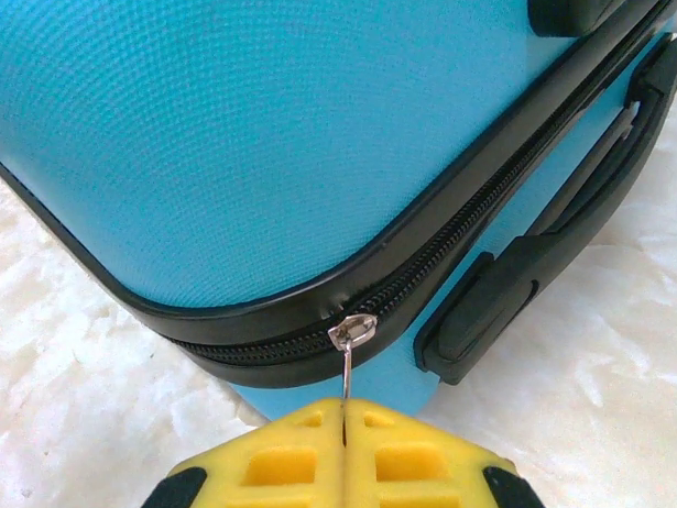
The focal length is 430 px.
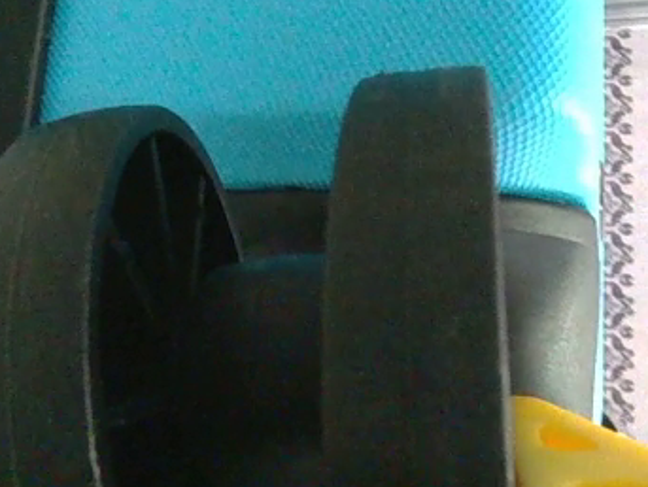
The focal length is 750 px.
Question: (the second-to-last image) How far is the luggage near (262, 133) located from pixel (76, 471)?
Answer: 0.222 metres

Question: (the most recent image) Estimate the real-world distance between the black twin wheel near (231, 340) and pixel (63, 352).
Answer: 0.032 metres

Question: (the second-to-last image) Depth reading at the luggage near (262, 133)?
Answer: 0.075 metres

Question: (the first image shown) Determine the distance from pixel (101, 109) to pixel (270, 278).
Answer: 0.045 metres

